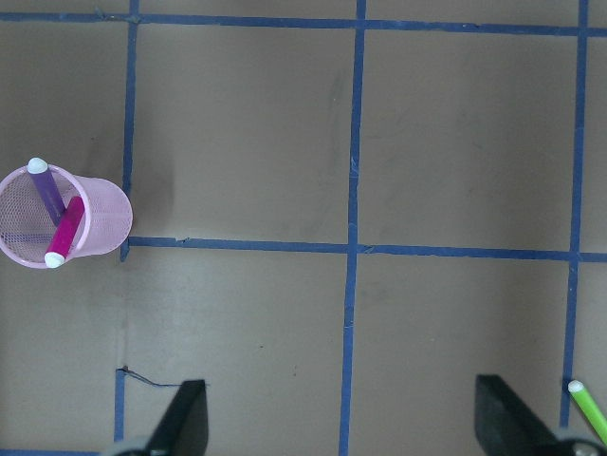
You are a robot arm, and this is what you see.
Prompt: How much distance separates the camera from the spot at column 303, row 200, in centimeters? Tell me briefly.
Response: The camera is separated from the spot at column 303, row 200 by 47.5 centimeters.

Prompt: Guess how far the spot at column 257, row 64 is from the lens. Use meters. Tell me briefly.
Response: Measured from the camera, the spot at column 257, row 64 is 0.472 meters away.

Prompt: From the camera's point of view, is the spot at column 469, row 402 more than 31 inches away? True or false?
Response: False.

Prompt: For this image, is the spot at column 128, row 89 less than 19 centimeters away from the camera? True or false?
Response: False.

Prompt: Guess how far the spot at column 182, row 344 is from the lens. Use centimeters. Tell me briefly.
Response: The distance from the camera to the spot at column 182, row 344 is 48.0 centimeters.

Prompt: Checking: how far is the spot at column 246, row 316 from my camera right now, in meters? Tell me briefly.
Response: The z-distance from the camera to the spot at column 246, row 316 is 0.479 meters.

